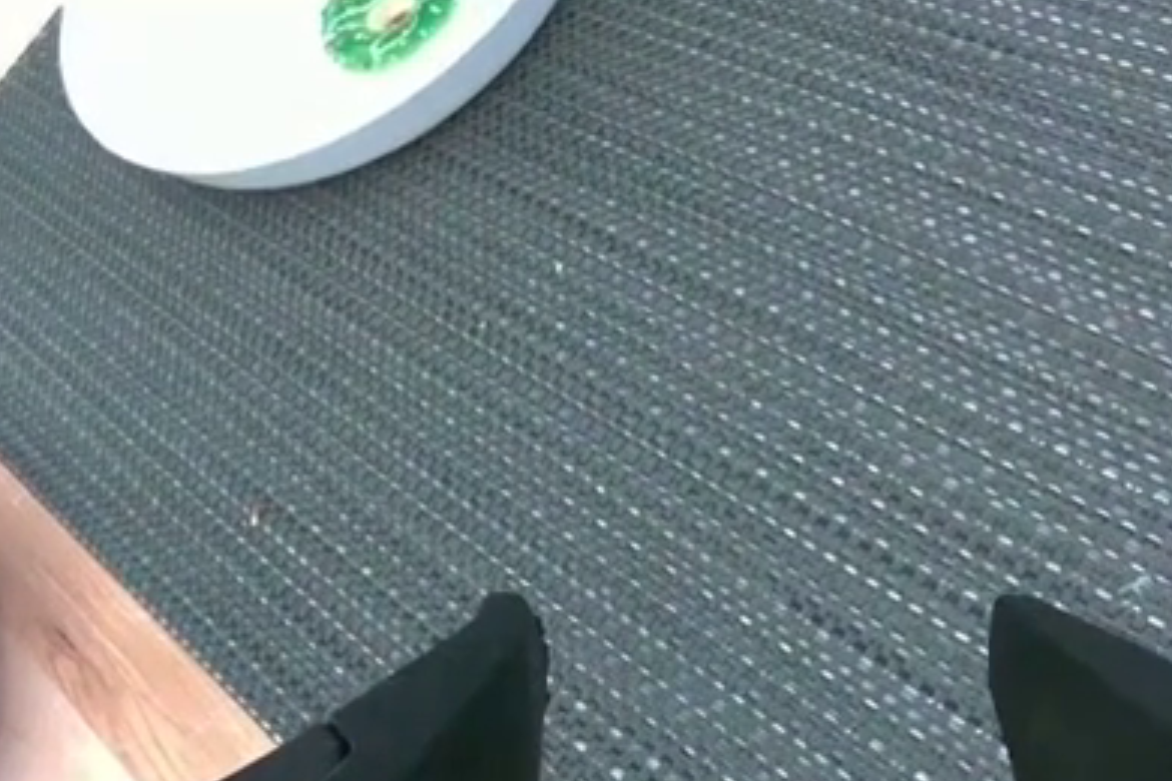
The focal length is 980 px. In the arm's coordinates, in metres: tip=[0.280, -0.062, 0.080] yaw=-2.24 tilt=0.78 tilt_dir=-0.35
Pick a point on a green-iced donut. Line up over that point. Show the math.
Green-iced donut: pixel (392, 4)
Where the gripper would land: (882, 729)
Gap right in the picture ≈ -0.125 m
Gap up in the picture ≈ 0.207 m
Picture right, in the arm's axes = (cos(yaw), sin(yaw)) = (cos(-2.24), sin(-2.24)) = (-0.620, -0.784)
Picture up, in the arm's axes = (-sin(yaw), cos(yaw)) = (0.784, -0.620)
Move = gap right * picture right + gap up * picture up = -0.125 * (-0.620, -0.784) + 0.207 * (0.784, -0.620) = (0.240, -0.030) m
New position = tip + move = (0.280, -0.062) + (0.240, -0.030) = (0.520, -0.092) m
Length of the move = sqrt(0.240^2 + (-0.030)^2) = 0.242 m
Lined up before moving (within 0.02 m)? 0.242 >= 0.02, so no
